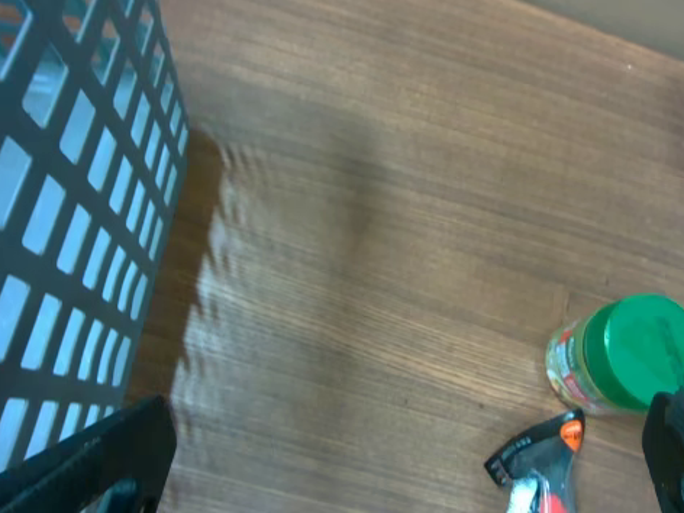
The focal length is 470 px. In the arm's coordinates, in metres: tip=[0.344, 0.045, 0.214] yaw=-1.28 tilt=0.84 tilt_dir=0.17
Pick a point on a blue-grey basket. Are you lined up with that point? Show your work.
Blue-grey basket: at (67, 121)
Going straight down, the gripper lands at: (359, 433)
Offset right in the picture ≈ -0.117 m
Offset up in the picture ≈ 0.101 m
Picture right, in the arm's axes = (cos(yaw), sin(yaw)) = (cos(-1.28), sin(-1.28)) = (0.287, -0.958)
Picture up, in the arm's axes = (-sin(yaw), cos(yaw)) = (0.958, 0.287)
Move = offset right * picture right + offset up * picture up = -0.117 * (0.287, -0.958) + 0.101 * (0.958, 0.287) = (0.063, 0.141) m
Target = tip + move = (0.344, 0.045) + (0.063, 0.141) = (0.407, 0.186) m
Distance to move = sqrt(0.063^2 + 0.141^2) = 0.154 m
Lined up (within 0.02 m)? 0.154 >= 0.02, so no
